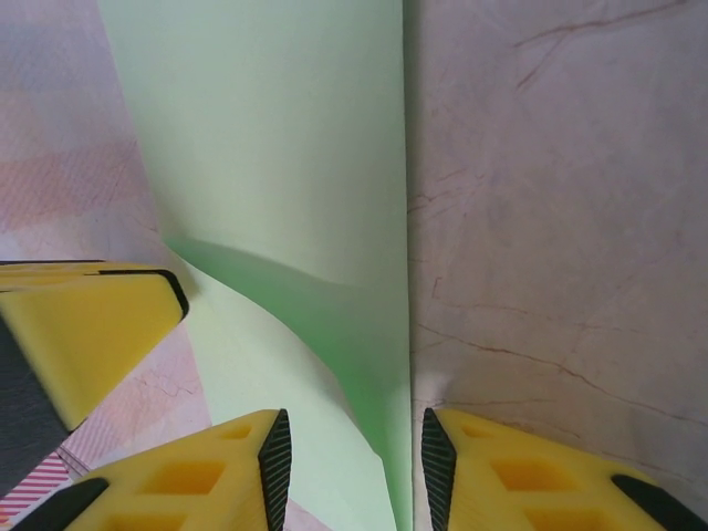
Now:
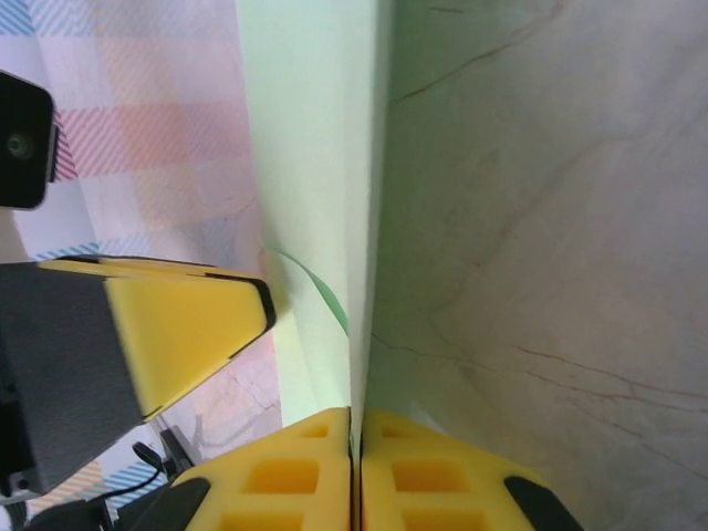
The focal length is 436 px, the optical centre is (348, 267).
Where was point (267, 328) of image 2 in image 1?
moved
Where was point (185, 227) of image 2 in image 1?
[65, 246]
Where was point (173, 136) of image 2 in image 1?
[33, 158]
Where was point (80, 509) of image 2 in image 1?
out of view
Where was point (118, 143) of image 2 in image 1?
out of view
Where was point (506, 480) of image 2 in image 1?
on the gripper
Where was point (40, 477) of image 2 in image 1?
out of view
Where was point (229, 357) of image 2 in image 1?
moved
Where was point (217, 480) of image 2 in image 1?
on the gripper
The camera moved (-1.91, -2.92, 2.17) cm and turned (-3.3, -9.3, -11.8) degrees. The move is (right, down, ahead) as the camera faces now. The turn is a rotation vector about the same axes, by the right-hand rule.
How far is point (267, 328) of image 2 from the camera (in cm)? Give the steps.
Same point in image 1: it moved, so can't triangulate
Depth by eye: about 13.1 cm
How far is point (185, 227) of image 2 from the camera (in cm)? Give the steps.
Same point in image 1: (65, 246)
Lens distortion: small
Without the rotation = (65, 246) rotated by (3.3, 9.3, 11.8) degrees = (166, 177)
Shift in y = 177 - 227 = -50 px
Pixels from centre = 177 - 267 = -90 px
Depth = (focal length * move down - pixels from centre * move ahead) / shift = (436 * (-2.92) - (-90) * 2.17) / (-50) = (-1273.12 - (-195.3)) / (-50) = -1077.82 / (-50) = 21.6 cm
